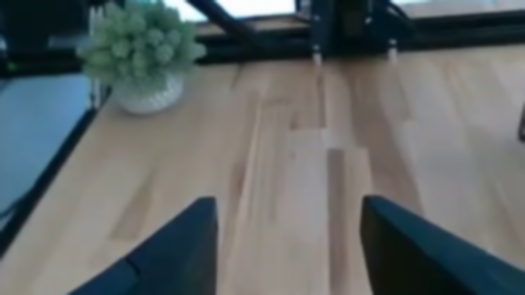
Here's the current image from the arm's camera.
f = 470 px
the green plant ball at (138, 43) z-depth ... 554 mm.
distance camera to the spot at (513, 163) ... 480 mm.
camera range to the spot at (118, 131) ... 612 mm.
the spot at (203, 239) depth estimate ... 85 mm.
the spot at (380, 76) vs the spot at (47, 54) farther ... The spot at (47, 54).
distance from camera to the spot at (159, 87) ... 586 mm.
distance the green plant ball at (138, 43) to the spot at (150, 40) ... 14 mm.
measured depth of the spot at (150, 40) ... 554 mm.
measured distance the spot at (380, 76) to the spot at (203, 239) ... 597 mm.
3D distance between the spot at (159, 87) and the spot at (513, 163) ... 407 mm.
